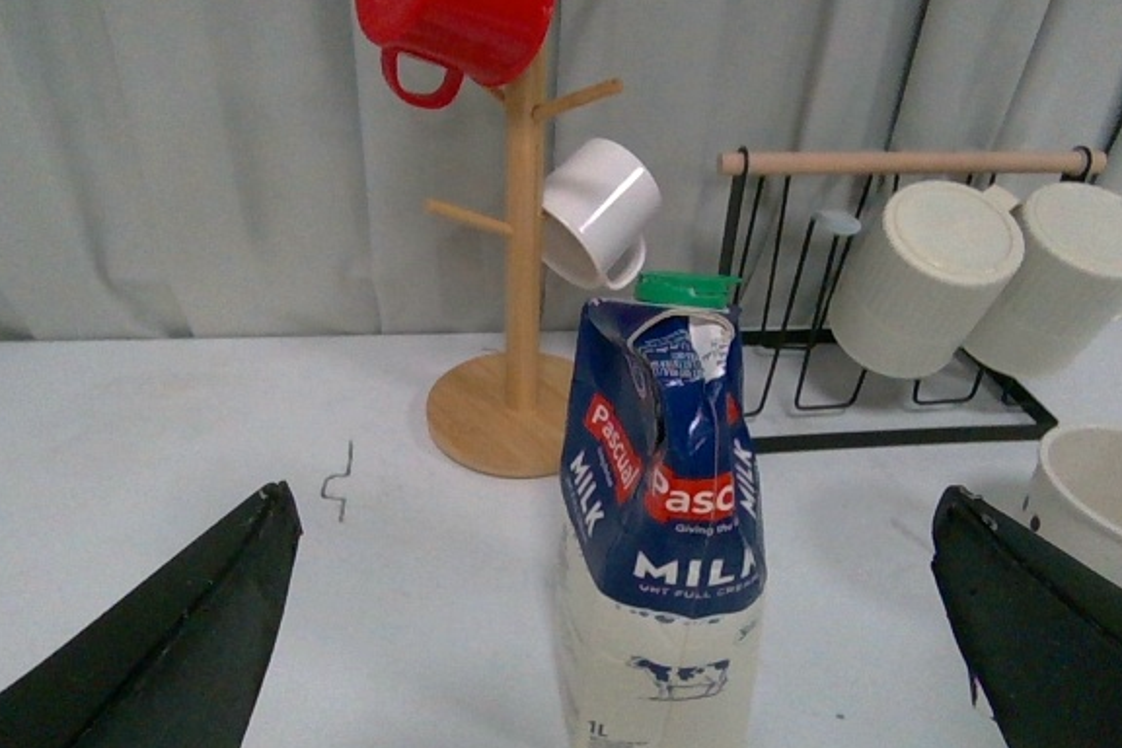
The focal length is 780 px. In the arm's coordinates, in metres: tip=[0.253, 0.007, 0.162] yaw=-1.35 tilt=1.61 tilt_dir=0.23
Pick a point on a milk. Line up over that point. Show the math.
Milk: pixel (665, 530)
Spot straight below the gripper: below the image
Offset right in the image ~ 0.036 m
Offset up in the image ~ 0.101 m
Image right, in the arm's axes = (cos(yaw), sin(yaw)) = (cos(-1.35), sin(-1.35)) = (0.219, -0.976)
Image up, in the arm's axes = (-sin(yaw), cos(yaw)) = (0.976, 0.219)
Move = offset right * image right + offset up * image up = 0.036 * (0.219, -0.976) + 0.101 * (0.976, 0.219) = (0.106, -0.013) m
Goal = tip + move = (0.253, 0.007) + (0.106, -0.013) = (0.359, -0.006) m
Length of the move = sqrt(0.106**2 + (-0.013)**2) = 0.107 m
Lined up to begin with (within 0.02 m)? 0.107 >= 0.02, so no
